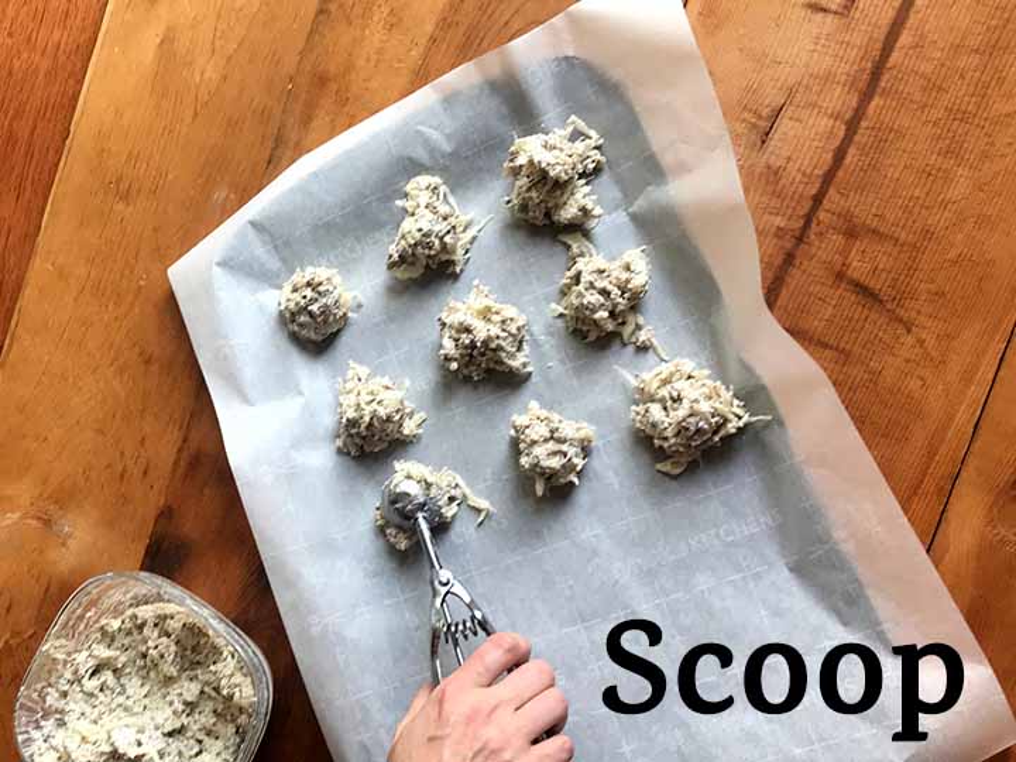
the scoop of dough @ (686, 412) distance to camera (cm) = 101
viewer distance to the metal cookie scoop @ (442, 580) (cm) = 100
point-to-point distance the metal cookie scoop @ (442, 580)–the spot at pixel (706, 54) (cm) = 38
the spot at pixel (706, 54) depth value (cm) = 103
